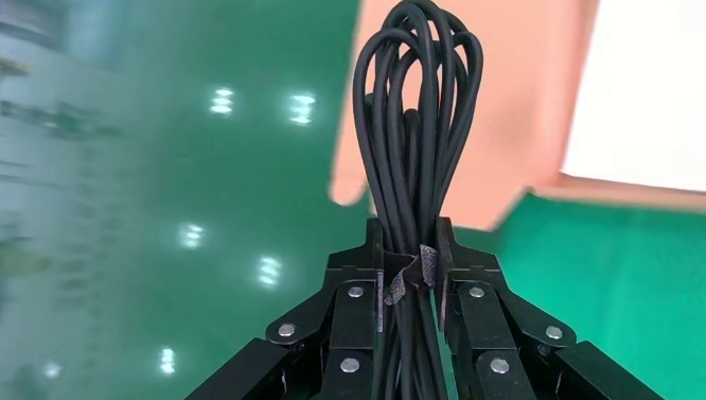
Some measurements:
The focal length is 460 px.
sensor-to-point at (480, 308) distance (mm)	111
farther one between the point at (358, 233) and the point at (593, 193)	point at (358, 233)
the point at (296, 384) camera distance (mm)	105
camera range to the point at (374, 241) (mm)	152
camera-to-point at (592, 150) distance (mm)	383
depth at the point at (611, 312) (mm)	361
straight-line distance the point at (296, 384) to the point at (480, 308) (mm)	48
